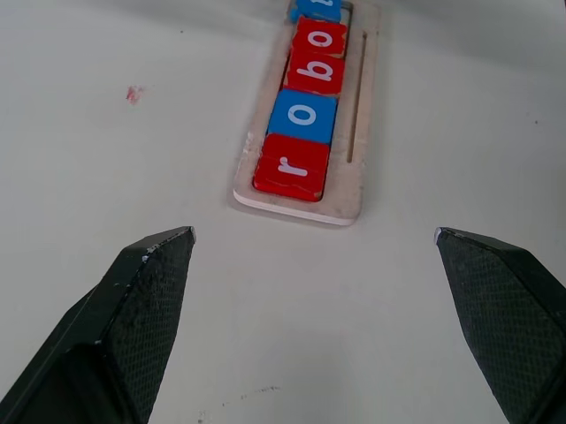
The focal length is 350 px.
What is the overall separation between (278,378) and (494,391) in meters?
0.074

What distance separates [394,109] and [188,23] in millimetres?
134

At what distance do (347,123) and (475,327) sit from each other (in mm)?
124

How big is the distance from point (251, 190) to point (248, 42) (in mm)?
104

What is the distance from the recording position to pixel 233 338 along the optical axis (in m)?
0.133

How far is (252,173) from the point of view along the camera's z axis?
0.164 metres

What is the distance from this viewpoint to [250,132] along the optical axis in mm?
175

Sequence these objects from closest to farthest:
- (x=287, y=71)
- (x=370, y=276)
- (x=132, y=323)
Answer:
(x=132, y=323)
(x=370, y=276)
(x=287, y=71)

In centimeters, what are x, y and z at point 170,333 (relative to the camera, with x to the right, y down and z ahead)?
(-2.7, 2.9, 8.3)

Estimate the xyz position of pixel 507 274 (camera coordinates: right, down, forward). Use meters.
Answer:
(0.046, 0.013, 0.071)

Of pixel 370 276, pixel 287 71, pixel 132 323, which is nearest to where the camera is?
pixel 132 323

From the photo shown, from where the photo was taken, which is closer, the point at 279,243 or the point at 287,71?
the point at 279,243

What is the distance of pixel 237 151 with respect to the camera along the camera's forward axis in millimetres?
174

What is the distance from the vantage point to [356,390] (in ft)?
0.422

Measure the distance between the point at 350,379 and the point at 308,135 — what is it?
11.0 cm

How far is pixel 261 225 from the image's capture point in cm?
15.8

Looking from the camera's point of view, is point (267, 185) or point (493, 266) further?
point (267, 185)

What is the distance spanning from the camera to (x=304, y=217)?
159 mm

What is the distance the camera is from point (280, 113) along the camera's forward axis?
0.178 meters

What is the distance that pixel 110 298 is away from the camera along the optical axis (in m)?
0.063

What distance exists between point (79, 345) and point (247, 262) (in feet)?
0.314

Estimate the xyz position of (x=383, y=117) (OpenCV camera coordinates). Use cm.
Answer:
(5.4, -5.2, 18.8)

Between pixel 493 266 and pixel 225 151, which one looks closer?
pixel 493 266
